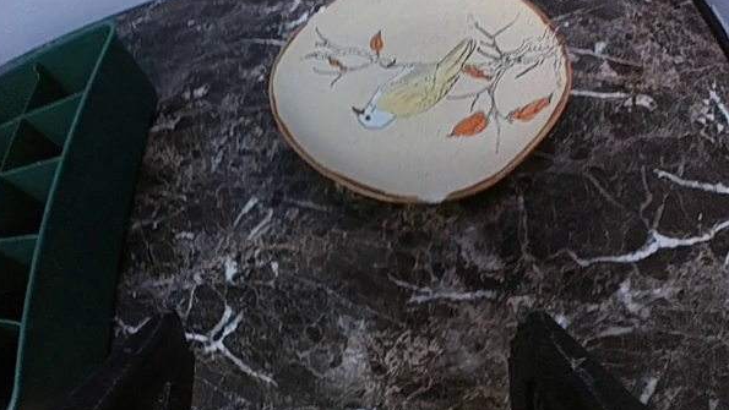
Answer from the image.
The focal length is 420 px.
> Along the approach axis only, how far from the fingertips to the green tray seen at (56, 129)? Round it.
That'd be 0.23 meters.
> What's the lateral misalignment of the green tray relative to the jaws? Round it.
I'd say 0.26 meters left.
